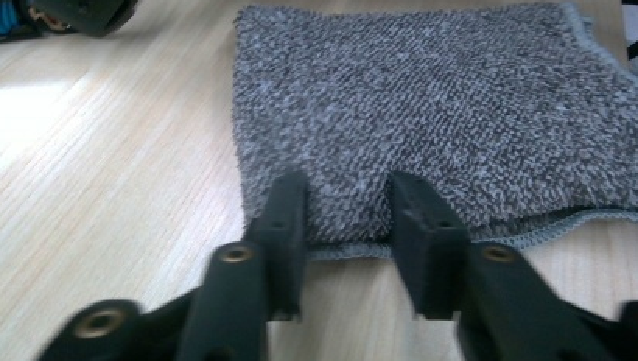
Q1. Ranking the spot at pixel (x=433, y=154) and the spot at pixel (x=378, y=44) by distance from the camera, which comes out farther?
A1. The spot at pixel (x=378, y=44) lies farther out.

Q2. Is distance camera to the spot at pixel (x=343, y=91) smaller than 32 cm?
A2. Yes.

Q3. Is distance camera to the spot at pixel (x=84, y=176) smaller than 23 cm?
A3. Yes.

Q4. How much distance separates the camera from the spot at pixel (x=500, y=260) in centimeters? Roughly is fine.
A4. It's roughly 7 cm from the lens.

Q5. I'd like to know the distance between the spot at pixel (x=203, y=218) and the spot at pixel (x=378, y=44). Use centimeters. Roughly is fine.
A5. roughly 11 cm

